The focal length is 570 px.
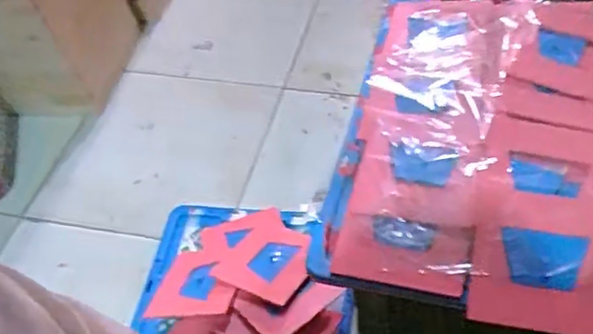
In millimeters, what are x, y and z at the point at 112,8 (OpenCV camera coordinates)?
(-418, -363, 1361)

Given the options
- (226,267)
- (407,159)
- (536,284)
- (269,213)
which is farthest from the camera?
(269,213)

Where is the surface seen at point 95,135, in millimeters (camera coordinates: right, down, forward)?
(-425, -67, 1276)

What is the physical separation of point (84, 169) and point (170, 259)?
334mm

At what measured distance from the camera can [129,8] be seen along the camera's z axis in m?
1.360

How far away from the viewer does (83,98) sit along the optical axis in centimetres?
123.4

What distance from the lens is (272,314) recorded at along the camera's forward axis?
0.860 metres

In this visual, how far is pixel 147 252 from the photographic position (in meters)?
1.080

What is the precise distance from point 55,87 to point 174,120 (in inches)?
9.38

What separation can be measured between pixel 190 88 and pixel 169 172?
9.02 inches

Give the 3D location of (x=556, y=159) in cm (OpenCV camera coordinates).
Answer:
(29.1, -0.8, 61.2)

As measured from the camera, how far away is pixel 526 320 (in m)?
0.543

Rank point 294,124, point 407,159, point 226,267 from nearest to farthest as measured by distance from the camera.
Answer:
point 407,159, point 226,267, point 294,124

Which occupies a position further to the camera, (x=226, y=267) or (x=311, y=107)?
(x=311, y=107)

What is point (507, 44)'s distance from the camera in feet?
2.350

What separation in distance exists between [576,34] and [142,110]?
918 mm

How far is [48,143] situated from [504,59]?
1.035 meters

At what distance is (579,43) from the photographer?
701 mm

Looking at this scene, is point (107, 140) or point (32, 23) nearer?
point (32, 23)

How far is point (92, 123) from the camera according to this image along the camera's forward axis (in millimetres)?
1284

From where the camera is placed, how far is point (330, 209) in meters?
0.674

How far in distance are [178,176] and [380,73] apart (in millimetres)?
555
